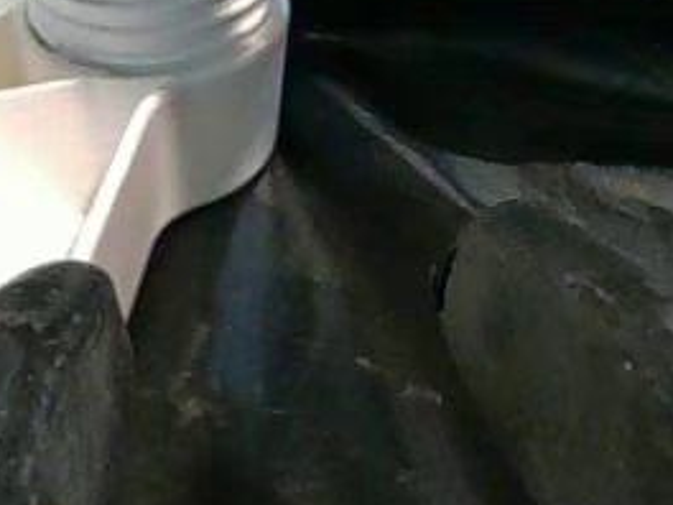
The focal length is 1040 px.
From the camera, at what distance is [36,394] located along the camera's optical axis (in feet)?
0.236

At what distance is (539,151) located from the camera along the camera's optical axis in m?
0.208

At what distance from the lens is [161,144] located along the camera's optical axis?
173mm

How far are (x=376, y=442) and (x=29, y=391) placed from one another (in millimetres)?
87

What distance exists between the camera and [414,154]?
0.671 feet

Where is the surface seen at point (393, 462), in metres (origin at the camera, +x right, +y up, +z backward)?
(0.008, -0.029, -0.150)

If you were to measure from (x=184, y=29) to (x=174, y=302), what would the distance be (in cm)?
4.6

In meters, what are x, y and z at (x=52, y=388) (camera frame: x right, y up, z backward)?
(-0.021, -0.010, -0.073)

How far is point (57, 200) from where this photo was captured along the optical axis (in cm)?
17.4

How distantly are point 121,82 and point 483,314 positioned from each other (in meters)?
0.090

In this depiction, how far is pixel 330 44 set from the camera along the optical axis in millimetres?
224

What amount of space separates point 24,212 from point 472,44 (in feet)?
0.343

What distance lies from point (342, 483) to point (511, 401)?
55mm

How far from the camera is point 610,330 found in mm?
77

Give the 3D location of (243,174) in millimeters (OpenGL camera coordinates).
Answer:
(-18, 15, -193)

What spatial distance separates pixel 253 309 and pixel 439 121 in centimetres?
6.5

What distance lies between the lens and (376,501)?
0.475 feet

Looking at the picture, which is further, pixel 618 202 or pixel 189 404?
pixel 618 202

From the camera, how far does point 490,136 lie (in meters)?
0.212

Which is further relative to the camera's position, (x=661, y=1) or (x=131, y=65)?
(x=661, y=1)

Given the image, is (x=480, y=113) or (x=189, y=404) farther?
(x=480, y=113)
